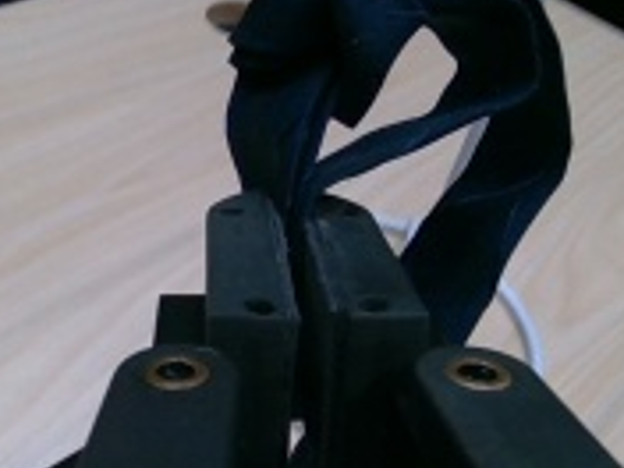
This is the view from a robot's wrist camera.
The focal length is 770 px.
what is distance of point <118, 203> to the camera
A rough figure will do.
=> Roughly 364mm.
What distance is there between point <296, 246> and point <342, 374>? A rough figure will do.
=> Approximately 28mm.
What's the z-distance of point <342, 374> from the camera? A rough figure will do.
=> Point <342, 374> sits about 83mm away.
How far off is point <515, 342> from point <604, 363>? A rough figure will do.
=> That's roughly 42mm.
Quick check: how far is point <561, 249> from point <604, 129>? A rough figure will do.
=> Looks like 137mm.
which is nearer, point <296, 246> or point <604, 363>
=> Point <296, 246>.
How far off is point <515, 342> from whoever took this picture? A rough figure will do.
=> About 359mm.
